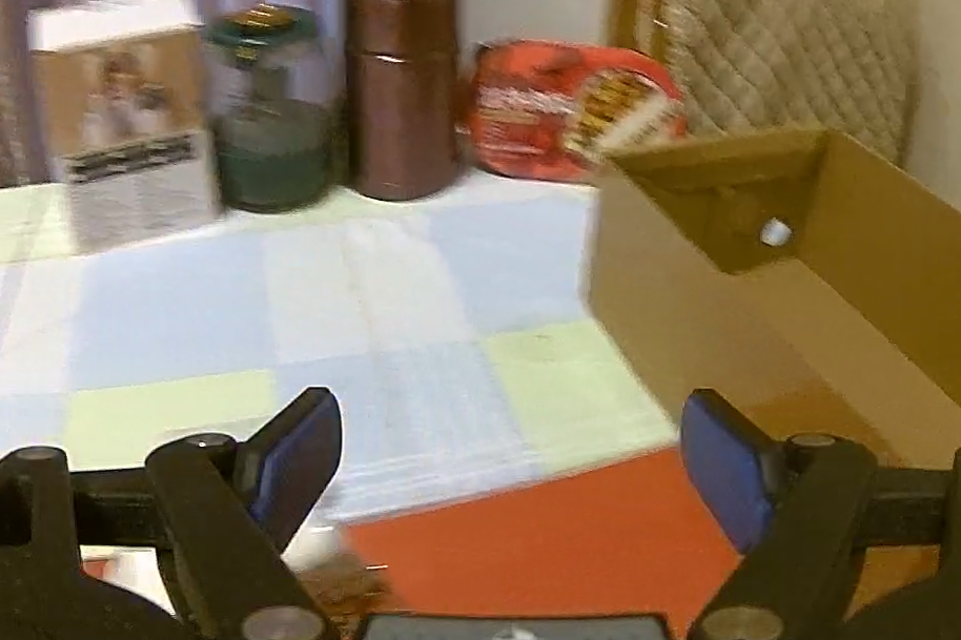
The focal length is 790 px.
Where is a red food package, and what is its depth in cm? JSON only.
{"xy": [548, 105], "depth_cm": 73.4}
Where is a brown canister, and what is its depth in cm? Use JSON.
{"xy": [403, 11], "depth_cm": 63.5}
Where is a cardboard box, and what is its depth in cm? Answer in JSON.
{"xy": [876, 320], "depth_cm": 57.9}
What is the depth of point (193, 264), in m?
0.602
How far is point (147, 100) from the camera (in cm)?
56.9
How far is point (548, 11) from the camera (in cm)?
97.6
